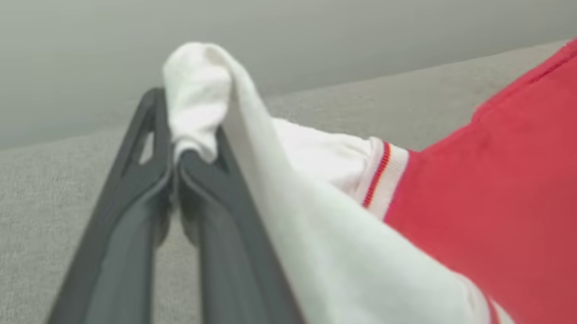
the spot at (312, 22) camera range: 59.3 centimetres
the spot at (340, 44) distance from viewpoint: 63.4 centimetres
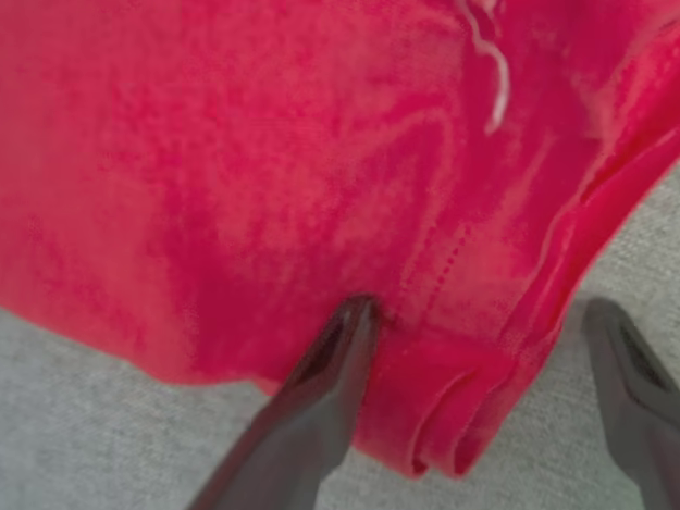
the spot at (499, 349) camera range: 8.6 centimetres
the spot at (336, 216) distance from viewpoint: 9.0 centimetres
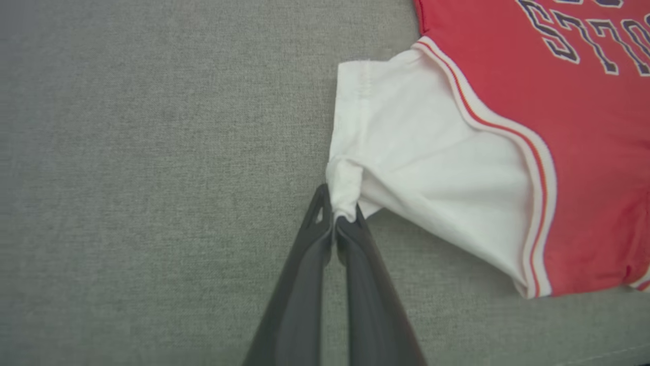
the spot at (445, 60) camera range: 15.0 centimetres
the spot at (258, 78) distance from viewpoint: 14.4 centimetres
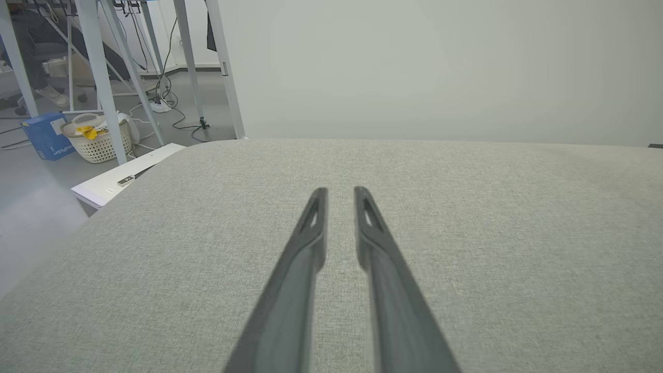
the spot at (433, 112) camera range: 58.1 centimetres
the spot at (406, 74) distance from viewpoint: 53.6 centimetres
